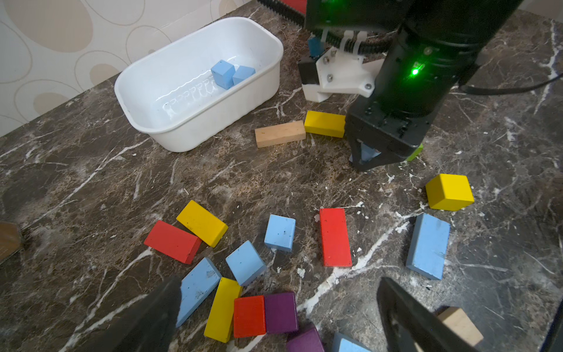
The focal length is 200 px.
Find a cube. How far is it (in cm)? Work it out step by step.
Pixel: (279, 233)
Opposite edges: (266, 230), (294, 236)
Size in pixels = √((294 − 266)² + (236 − 230)²) = 29 px
True size ≈ 3.1 cm
Depth = focal length × true size / size in pixels = 200 × 3.1 / 29 = 21.4 cm
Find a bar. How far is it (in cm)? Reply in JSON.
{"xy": [196, 287], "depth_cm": 21.0}
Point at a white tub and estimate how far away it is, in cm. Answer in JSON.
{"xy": [197, 134], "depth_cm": 28.6}
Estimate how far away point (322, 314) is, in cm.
20.4
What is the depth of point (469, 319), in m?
0.194
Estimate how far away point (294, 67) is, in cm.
38.0
